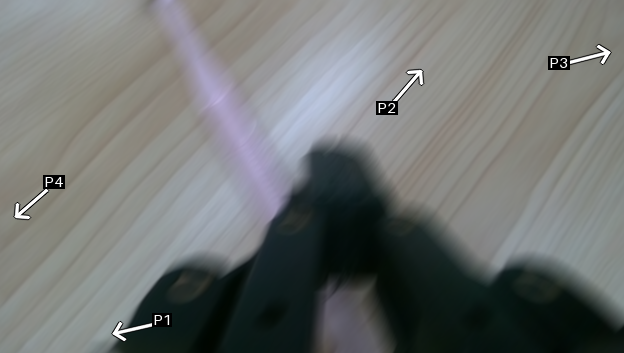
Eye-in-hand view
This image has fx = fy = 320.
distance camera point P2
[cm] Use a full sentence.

The camera sees point P2 at a depth of 12.9 cm.

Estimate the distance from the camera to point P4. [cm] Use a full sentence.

The picture puts point P4 at a depth of 10.5 cm.

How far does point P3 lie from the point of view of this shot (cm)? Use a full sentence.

The z-distance from the camera to point P3 is 13.7 cm.

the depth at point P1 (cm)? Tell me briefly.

The depth of point P1 is 9.8 cm.

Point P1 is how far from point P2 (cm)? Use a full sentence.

Measured in 3D, the distance from point P2 to point P1 is 14.2 cm.

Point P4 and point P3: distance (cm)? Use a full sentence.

The 3D distance between point P4 and point P3 comes to 23.7 cm.

